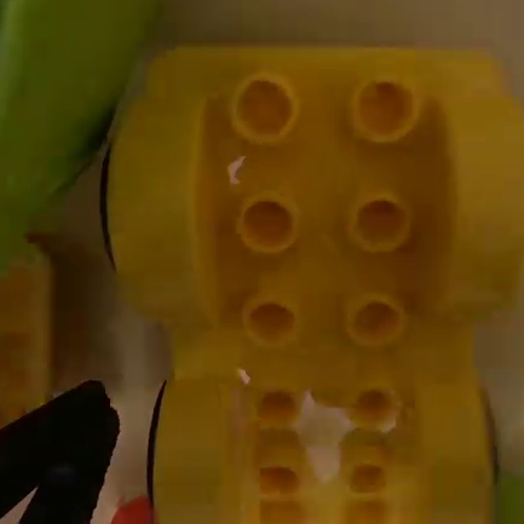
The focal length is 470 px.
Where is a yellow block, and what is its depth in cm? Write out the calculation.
Position in the image: (324, 208)
Edges: (124, 286), (516, 286)
Apparent span = 516 − 124 = 392 px
Actual span ≈ 5.9 cm
Distance from the camera = focal length × actual span ÷ apparent span = 470 × 5.9 ÷ 392 = 7.1 cm
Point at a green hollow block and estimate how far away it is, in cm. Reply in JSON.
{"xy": [40, 22], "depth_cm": 4.3}
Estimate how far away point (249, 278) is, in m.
0.076
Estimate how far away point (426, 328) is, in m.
0.080
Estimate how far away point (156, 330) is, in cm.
10.4
